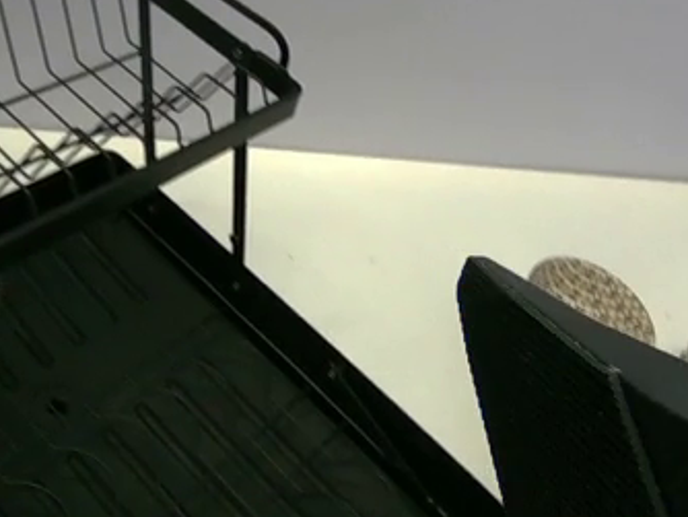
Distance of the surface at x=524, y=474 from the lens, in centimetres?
12 cm.
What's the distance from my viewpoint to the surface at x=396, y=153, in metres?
0.89 m.
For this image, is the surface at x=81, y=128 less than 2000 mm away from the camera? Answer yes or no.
Yes.
